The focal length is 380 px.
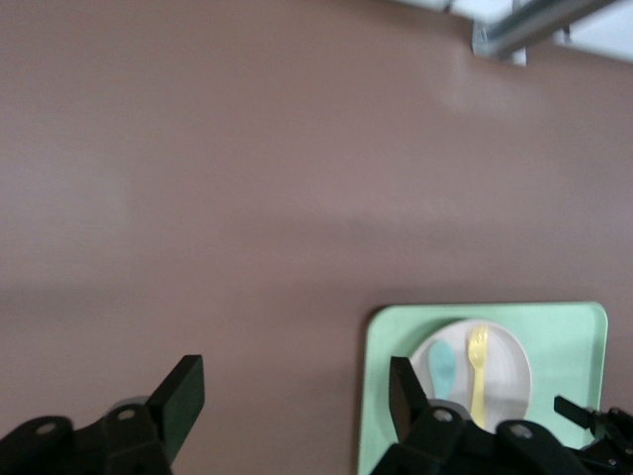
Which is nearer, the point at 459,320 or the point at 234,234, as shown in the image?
the point at 234,234

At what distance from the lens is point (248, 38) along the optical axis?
0.400 m

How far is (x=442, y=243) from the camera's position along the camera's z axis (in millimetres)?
483

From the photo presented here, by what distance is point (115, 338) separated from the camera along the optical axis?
1.252 feet

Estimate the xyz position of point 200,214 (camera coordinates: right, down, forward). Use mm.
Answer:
(-124, -29, 398)

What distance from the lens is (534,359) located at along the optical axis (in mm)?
534

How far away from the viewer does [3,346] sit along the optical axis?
13.97 inches

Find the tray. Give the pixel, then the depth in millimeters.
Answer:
[573, 328], 552 millimeters

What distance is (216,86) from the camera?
15.53 inches

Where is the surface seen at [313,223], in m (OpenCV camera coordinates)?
(-0.007, -0.021, 0.433)

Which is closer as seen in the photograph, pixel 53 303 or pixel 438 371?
pixel 53 303

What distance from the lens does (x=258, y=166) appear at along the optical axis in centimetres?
41.2

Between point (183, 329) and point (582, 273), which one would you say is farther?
point (582, 273)

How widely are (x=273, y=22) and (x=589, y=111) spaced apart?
45.6 cm

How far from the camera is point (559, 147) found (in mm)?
527

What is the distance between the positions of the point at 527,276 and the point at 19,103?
2.012 feet

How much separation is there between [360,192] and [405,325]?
0.170 meters

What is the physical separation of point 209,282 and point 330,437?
23.6 centimetres
